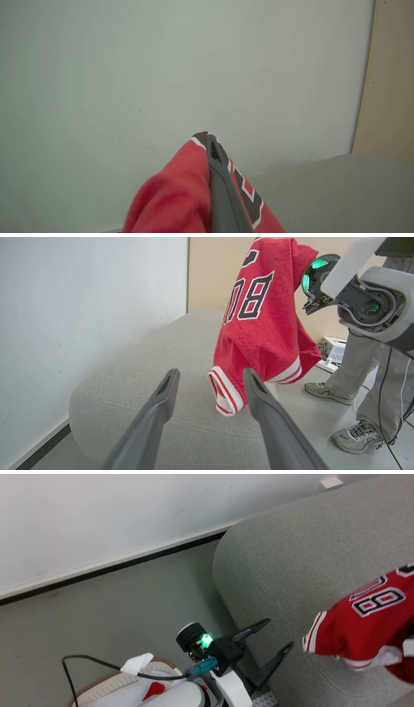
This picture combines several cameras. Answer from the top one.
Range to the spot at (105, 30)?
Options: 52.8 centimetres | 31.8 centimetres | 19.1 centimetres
52.8 centimetres

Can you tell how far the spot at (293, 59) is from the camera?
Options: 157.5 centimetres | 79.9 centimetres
79.9 centimetres

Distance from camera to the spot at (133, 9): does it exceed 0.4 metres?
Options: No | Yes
Yes

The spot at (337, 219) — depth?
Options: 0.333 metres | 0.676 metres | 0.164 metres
0.333 metres

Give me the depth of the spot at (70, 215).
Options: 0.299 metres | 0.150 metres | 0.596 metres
0.596 metres

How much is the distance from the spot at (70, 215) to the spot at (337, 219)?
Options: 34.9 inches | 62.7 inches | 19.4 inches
34.9 inches

